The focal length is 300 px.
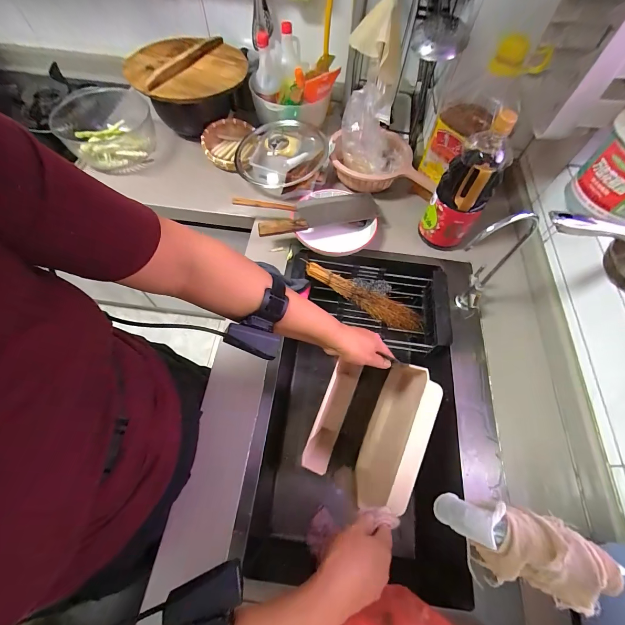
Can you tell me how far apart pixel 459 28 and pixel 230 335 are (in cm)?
77.8

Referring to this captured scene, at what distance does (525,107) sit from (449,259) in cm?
43.9

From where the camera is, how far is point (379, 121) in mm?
806

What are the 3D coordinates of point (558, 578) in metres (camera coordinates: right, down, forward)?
(0.214, 0.232, 0.261)

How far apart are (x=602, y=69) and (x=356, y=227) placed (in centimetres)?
47.1

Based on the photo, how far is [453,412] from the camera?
1.974ft

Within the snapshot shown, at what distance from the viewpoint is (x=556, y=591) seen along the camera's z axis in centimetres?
27.3

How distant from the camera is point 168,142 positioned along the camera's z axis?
3.091 ft

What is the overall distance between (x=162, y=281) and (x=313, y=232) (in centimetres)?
45.7

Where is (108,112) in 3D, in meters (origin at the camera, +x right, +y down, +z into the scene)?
(-0.613, -0.602, 0.899)

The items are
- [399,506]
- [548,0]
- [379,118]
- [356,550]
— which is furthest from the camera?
[379,118]

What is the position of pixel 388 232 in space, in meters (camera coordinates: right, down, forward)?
(0.196, -0.204, 0.769)

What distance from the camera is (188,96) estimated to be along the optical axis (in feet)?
2.395

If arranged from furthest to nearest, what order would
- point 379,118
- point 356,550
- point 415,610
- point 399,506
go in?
point 379,118 → point 399,506 → point 415,610 → point 356,550

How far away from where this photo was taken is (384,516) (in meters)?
0.420

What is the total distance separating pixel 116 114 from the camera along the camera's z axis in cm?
90.6

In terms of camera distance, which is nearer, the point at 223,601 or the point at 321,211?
the point at 223,601

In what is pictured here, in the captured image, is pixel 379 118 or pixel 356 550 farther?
pixel 379 118

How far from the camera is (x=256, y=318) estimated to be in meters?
0.387

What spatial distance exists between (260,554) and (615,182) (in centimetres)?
96.8

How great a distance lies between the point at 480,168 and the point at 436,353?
0.375m

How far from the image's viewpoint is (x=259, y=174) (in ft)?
2.728

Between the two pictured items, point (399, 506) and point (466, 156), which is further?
point (466, 156)
